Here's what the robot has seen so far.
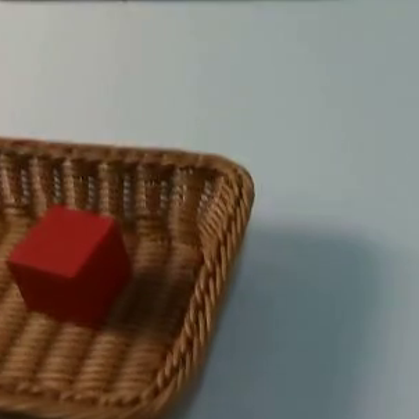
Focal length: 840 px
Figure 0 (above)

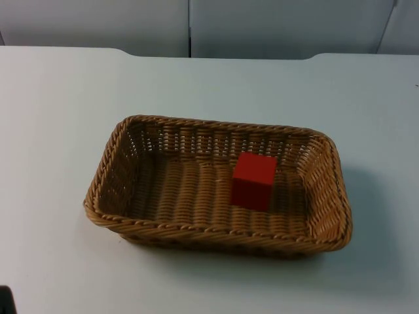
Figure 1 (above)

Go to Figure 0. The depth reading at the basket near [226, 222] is 50.1 centimetres.
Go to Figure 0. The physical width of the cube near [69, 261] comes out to 7.3 centimetres.
